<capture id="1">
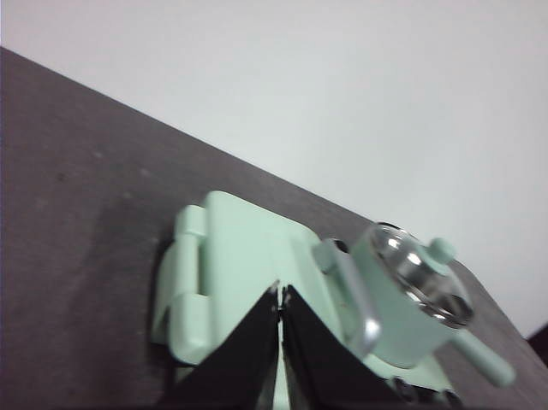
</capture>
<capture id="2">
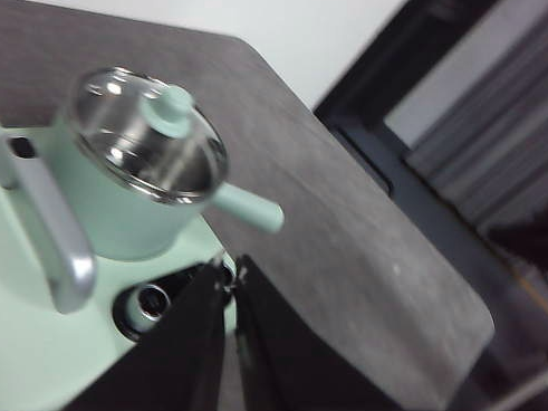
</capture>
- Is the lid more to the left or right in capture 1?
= right
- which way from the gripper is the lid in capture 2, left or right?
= left
